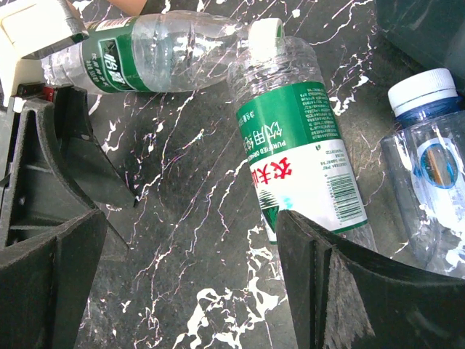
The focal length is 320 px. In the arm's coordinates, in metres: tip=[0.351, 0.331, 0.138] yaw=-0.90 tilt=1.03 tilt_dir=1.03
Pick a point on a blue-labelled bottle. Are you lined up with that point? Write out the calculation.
Blue-labelled bottle: at (447, 154)
Going straight down, the gripper lands at: (270, 206)
Error right in the picture ≈ 0.115 m
Error up in the picture ≈ 0.032 m
Picture right, in the arm's axes = (cos(yaw), sin(yaw)) = (cos(-0.90), sin(-0.90)) = (0.622, -0.783)
Picture up, in the arm's axes = (-sin(yaw), cos(yaw)) = (0.783, 0.622)
Move = error right × picture right + error up × picture up = 0.115 × (0.622, -0.783) + 0.032 × (0.783, 0.622) = (0.097, -0.070) m
Target = tip + move = (0.351, 0.331) + (0.097, -0.070) = (0.448, 0.261) m
Distance to move = √(0.097² + (-0.070)²) = 0.120 m
Lined up (within 0.02 m)? 0.120 ≥ 0.02, so no
